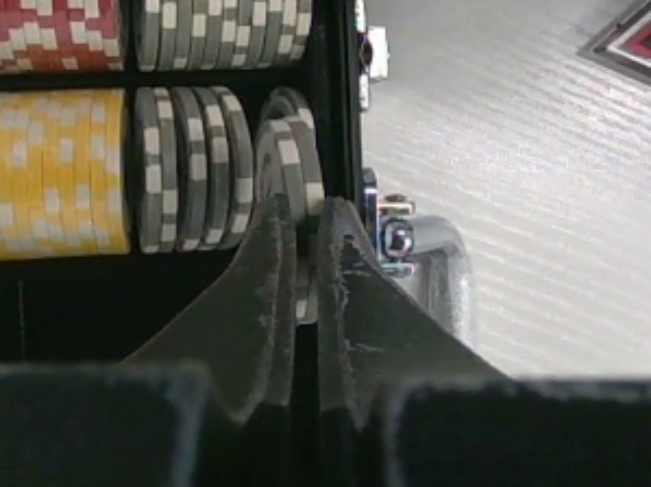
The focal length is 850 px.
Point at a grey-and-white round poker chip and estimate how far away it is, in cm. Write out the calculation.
Pixel: (188, 107)
Opposite edges: (189, 89), (193, 248)
Size in pixels = sqrt((193 - 189)^2 + (248 - 89)^2) = 159 px
Physical size: about 3.7 cm
Distance from the camera = focal length * physical size / size in pixels = 850 * 3.7 / 159 = 19.8 cm
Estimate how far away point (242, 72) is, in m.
0.209
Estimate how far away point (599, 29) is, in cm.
25.2
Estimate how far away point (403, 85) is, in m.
0.243
